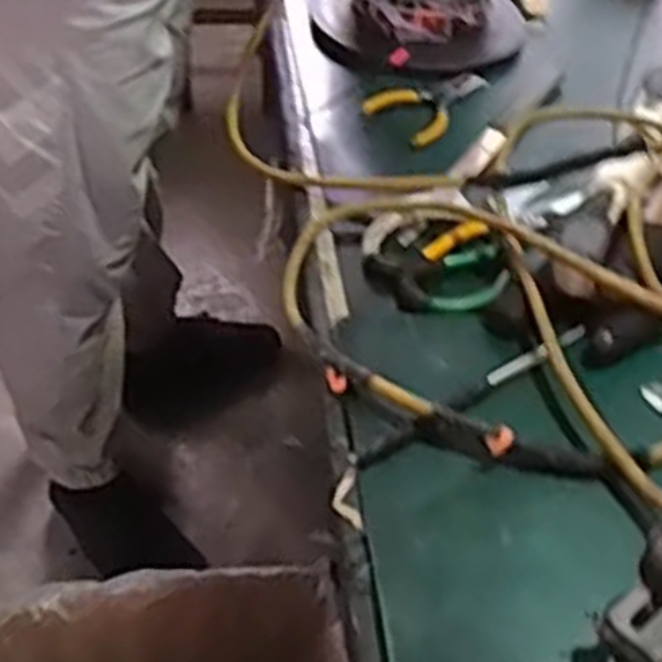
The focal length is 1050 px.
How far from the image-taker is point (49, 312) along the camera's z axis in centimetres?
108.3

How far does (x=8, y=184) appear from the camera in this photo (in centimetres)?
96.0

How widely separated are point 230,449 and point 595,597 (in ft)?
3.685

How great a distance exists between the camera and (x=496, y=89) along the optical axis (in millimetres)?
900

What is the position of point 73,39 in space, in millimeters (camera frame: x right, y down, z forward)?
(-207, -237, 859)

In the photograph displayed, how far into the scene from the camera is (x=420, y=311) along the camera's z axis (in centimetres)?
66.8

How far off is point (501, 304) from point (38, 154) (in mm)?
472

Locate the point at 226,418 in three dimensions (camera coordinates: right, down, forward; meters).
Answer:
(-0.157, 0.132, 1.651)

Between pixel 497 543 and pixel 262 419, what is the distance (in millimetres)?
1117

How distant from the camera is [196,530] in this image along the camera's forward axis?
1446 mm

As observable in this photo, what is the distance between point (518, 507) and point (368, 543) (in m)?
0.084

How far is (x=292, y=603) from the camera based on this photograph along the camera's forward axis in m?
0.896

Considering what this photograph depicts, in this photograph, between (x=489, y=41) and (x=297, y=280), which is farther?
(x=489, y=41)

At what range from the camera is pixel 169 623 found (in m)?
0.885

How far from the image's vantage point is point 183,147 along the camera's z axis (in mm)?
1862

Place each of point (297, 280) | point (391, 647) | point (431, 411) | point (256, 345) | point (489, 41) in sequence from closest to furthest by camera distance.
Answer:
point (391, 647), point (431, 411), point (297, 280), point (489, 41), point (256, 345)

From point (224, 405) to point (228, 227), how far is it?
1.113 feet

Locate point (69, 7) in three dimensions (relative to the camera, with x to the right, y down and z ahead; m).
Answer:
(-0.206, -0.258, 0.839)

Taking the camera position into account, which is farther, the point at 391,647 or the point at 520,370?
the point at 520,370

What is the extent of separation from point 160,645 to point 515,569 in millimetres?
455

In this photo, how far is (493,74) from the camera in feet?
3.020

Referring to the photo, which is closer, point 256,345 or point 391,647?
point 391,647

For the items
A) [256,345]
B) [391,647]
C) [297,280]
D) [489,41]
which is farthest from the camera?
[256,345]
